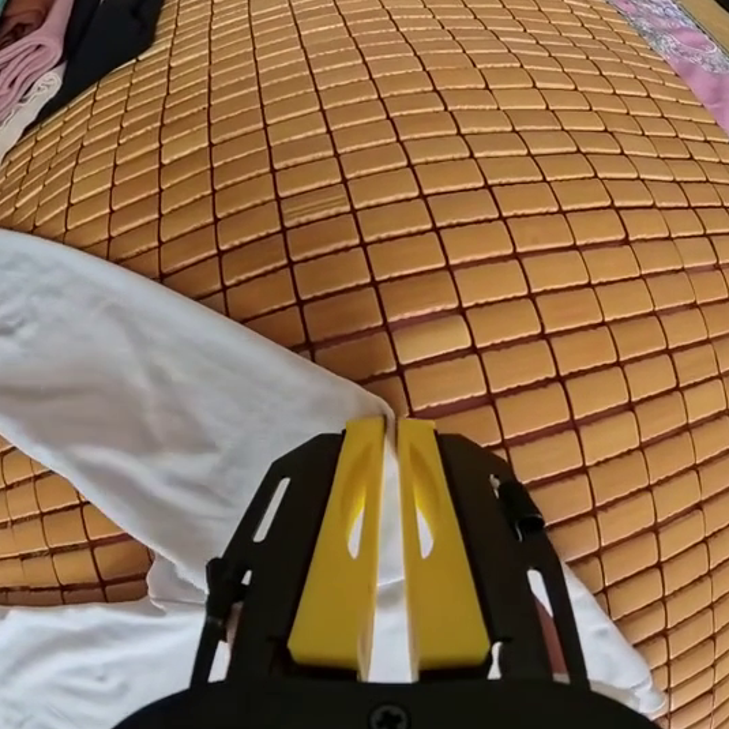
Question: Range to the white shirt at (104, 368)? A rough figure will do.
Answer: 218 mm

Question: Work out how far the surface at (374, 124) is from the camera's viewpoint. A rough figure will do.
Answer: 252 mm

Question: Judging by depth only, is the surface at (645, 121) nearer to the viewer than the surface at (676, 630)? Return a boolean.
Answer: false

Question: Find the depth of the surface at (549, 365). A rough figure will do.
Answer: 206 mm

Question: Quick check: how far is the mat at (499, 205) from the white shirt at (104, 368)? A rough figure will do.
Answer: 274 mm

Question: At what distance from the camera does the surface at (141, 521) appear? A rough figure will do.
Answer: 189 mm

